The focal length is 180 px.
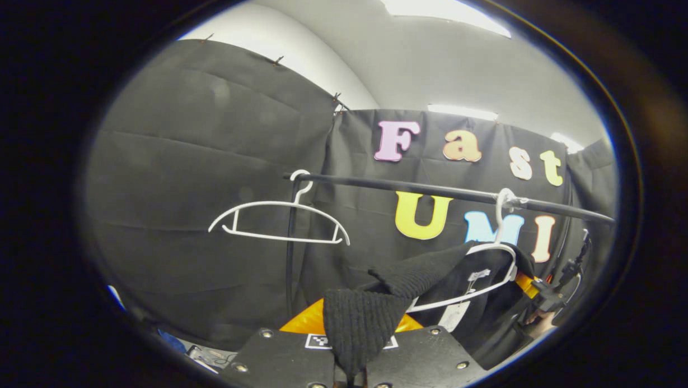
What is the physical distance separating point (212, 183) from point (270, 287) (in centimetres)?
74.0

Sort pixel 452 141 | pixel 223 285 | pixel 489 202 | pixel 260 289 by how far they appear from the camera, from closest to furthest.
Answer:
1. pixel 489 202
2. pixel 223 285
3. pixel 260 289
4. pixel 452 141

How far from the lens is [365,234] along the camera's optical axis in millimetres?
1011

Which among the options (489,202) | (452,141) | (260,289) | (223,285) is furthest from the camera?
(452,141)

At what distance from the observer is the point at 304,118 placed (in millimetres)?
1190

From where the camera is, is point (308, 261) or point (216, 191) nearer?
point (216, 191)

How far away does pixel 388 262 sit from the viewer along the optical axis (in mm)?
904

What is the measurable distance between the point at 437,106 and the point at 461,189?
3.147 m

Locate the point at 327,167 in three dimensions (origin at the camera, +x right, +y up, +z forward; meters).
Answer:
(-0.119, 0.215, 1.280)

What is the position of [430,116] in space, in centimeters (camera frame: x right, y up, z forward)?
(64.4, 66.5, 111.2)

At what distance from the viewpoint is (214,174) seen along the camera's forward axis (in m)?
0.692

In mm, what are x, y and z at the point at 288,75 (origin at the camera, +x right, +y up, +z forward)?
(-437, 1040, 1046)

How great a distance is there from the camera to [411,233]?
91.3 centimetres

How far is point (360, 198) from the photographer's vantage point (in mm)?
1101

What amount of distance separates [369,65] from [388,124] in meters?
1.800

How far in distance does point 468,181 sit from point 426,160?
0.317m

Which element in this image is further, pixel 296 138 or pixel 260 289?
pixel 296 138

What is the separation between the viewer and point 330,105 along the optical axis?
1427 millimetres

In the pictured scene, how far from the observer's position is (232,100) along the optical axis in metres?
0.723

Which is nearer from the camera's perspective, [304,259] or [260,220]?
[260,220]

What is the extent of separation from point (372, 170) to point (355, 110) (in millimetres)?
685

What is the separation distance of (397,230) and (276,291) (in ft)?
2.789

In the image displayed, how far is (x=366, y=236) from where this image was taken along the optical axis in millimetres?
1004
